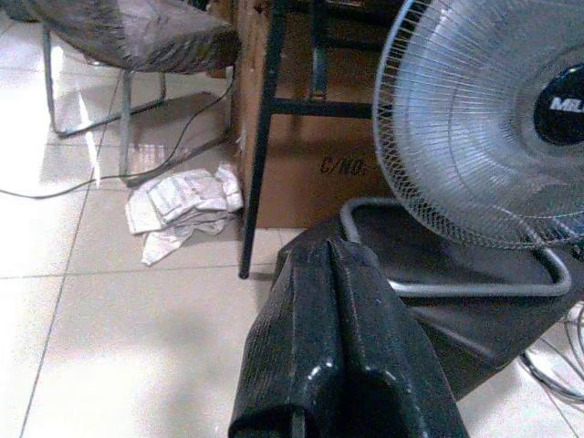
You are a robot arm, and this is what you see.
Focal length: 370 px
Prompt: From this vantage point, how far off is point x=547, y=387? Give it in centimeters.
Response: 91.4

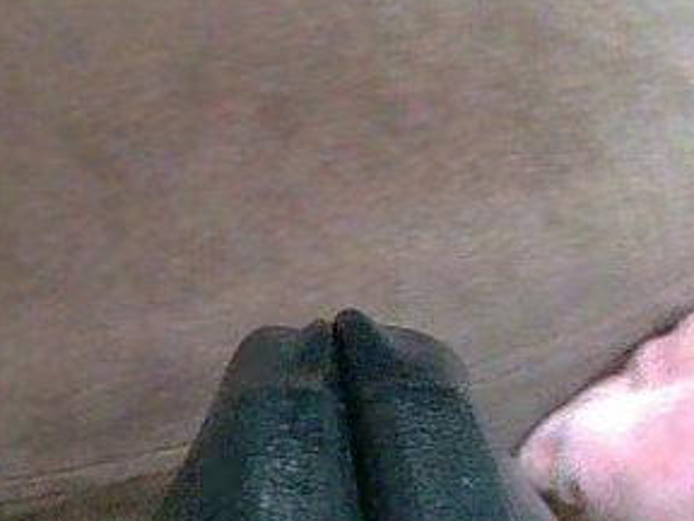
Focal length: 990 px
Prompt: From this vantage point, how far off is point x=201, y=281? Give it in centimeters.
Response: 26.8

